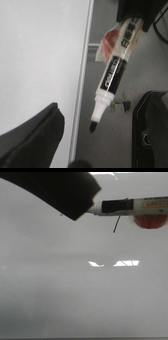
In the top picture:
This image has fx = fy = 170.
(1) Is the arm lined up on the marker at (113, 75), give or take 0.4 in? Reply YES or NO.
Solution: NO.
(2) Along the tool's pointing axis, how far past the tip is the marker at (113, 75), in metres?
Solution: 0.035
